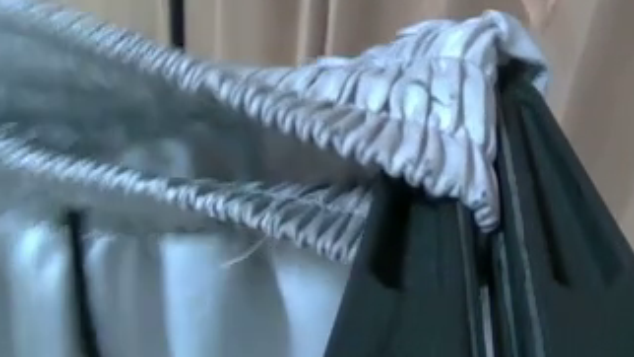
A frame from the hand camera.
**Question:** How far away does the spot at (209,10) sit from the point where this was shot, in cm? A rough figure will do. Format: JSON
**Answer:** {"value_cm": 105}

**Question:** I'm trying to tell which is farther from the camera, the spot at (373,20) or the spot at (571,0). Format: JSON
**Answer:** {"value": "spot at (373,20)"}

**Question:** What's the range from the camera to the spot at (276,6), in cm? A rough figure will do. Format: JSON
**Answer:** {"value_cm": 94}

**Question:** Find the depth of the spot at (633,71). (in cm) A rough figure will do. Format: JSON
**Answer:** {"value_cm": 64}

